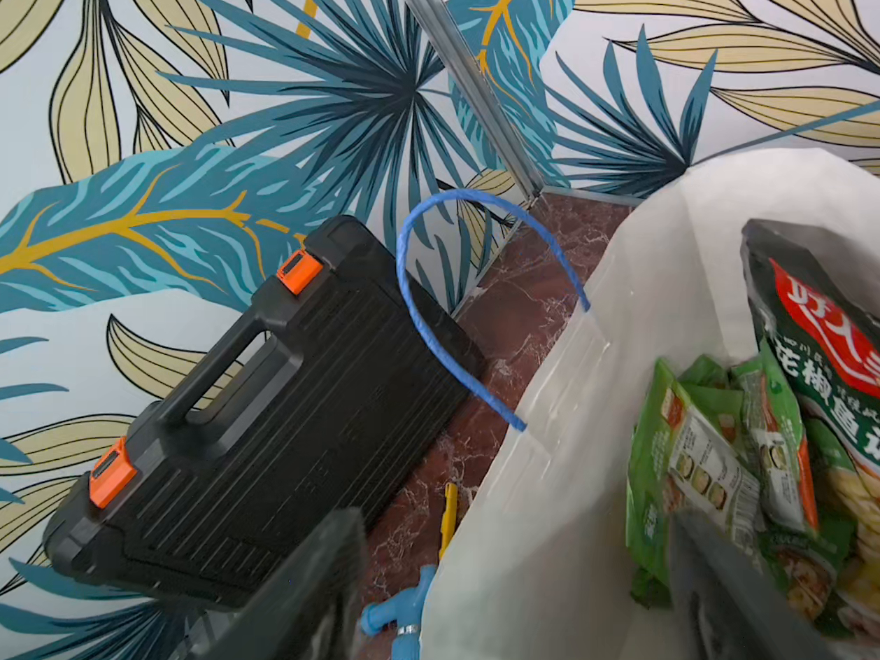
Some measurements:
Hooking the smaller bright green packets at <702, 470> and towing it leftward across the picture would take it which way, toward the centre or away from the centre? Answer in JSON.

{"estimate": "toward the centre"}

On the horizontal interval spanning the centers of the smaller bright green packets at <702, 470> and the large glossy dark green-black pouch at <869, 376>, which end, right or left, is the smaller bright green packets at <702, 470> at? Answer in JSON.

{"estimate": "left"}

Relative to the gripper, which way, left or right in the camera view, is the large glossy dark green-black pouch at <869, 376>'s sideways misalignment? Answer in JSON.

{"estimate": "right"}

